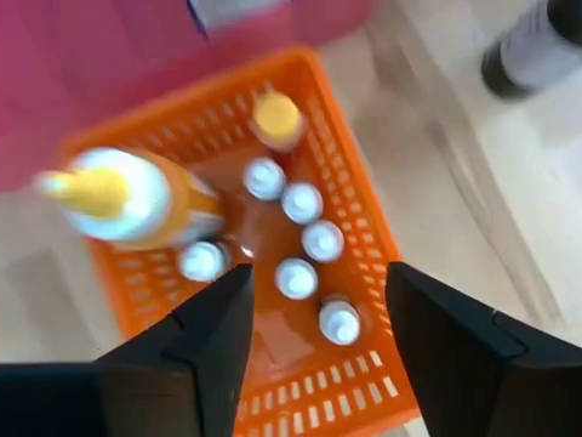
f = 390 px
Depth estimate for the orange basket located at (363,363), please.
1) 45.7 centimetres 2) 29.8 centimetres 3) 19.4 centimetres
3) 19.4 centimetres
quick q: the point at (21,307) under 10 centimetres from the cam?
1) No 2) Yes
1) No
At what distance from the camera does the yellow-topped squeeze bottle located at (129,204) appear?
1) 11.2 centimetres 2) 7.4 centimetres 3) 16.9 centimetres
1) 11.2 centimetres
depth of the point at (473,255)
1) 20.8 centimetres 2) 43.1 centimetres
1) 20.8 centimetres
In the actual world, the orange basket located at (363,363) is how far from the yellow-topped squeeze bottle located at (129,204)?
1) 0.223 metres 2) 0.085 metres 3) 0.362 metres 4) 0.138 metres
4) 0.138 metres
